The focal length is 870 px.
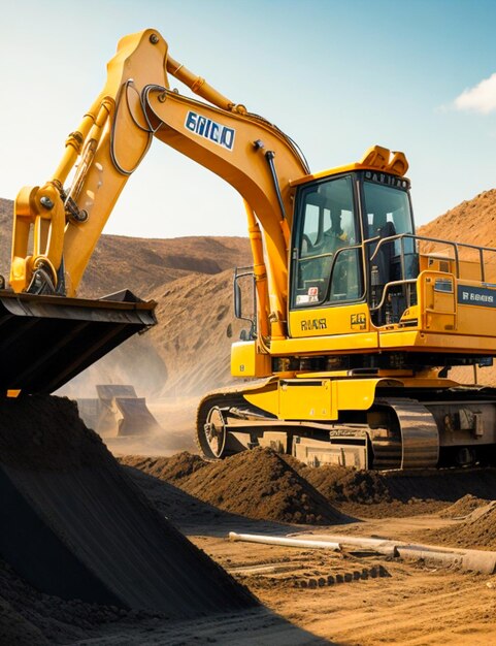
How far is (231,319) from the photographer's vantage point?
4056 centimetres

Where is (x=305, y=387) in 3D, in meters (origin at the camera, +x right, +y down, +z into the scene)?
(0.78, 0.87, 11.80)

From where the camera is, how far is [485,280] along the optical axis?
1220 centimetres

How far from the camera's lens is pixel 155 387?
4066cm

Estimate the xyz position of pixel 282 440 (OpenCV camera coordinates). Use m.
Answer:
(0.48, 1.67, 12.45)

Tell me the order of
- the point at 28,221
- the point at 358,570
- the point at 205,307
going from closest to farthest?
1. the point at 358,570
2. the point at 28,221
3. the point at 205,307

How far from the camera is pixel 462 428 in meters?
11.3

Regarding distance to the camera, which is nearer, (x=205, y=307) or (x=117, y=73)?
(x=117, y=73)

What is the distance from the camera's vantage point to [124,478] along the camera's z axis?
6.48m

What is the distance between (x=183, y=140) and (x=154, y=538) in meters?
6.72

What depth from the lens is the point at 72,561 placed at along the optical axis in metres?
5.36

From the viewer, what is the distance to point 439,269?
11.2m

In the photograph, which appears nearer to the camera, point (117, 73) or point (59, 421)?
point (59, 421)

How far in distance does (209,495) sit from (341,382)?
2.21 m

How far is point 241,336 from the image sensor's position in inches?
524

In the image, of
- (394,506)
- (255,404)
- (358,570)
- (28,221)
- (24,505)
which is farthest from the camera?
(255,404)

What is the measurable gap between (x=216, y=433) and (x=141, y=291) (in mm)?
41660

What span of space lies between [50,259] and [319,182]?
4.37 m

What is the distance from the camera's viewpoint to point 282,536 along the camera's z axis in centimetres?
848

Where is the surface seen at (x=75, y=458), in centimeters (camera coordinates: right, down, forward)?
(-125, 98, 634)

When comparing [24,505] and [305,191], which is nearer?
[24,505]

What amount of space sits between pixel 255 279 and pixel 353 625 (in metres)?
7.70

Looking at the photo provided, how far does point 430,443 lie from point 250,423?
3.33 metres
